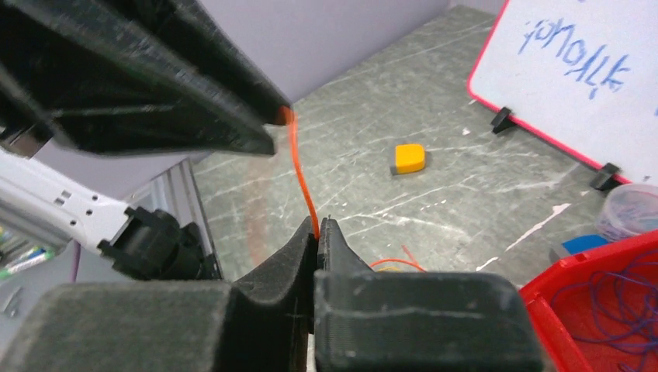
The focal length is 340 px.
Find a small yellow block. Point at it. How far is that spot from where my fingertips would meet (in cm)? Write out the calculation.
Where the fingertips would meet: pixel (322, 226), depth ~ 14.9 cm
Small yellow block: pixel (407, 163), depth ~ 49.8 cm
Ahead = object depth - fingertip depth = 49.8 - 14.9 = 34.9 cm
Right of the fingertips ~ 11.3 cm
Down from the fingertips ~ -5.0 cm
Straight-line distance = sqrt(ahead**2 + right**2 + down**2) = sqrt(34.9**2 + 11.3**2 + (-5.0)**2) = 37.0 cm
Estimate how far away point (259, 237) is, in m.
0.527
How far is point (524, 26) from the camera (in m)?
0.460
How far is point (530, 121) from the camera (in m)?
0.457
